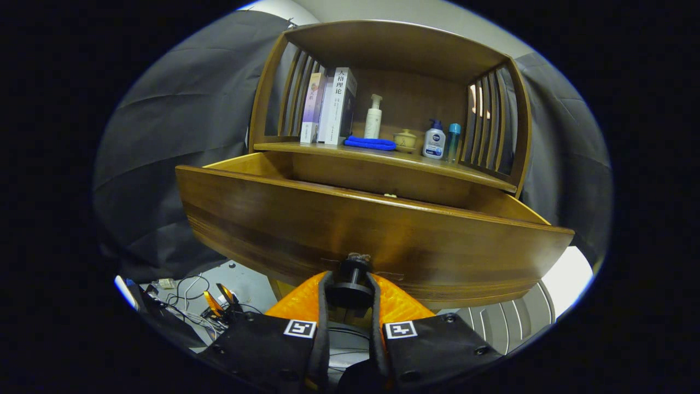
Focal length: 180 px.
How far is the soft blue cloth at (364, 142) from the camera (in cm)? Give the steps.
Actual size: about 13.6 cm
Edge pixels: (344, 140), (396, 146)
Size in pixels = sqrt((396 - 344)^2 + (146 - 140)^2) = 52 px
Depth = focal length * actual size / size in pixels = 180 * 13.6 / 52 = 47.1 cm
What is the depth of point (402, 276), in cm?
14.7
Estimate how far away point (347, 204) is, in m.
0.128
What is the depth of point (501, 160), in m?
0.310
